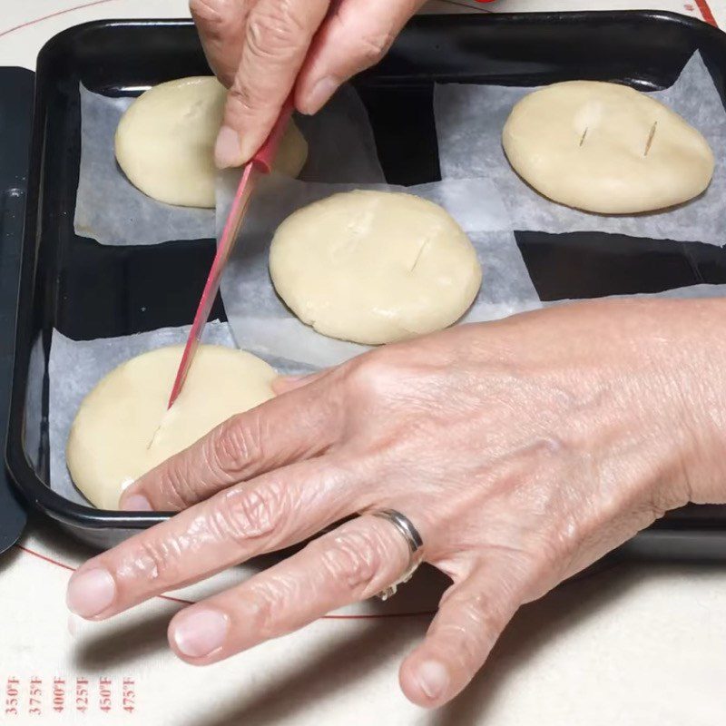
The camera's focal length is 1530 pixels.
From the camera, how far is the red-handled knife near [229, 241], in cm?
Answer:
That's 49.0 centimeters.
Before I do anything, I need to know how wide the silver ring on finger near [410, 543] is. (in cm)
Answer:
That'd be about 2.1 centimeters.
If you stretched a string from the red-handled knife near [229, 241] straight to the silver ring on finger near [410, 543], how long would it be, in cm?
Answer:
approx 13.9 centimeters
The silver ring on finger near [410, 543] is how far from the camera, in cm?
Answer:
About 39.4 centimeters from the camera.
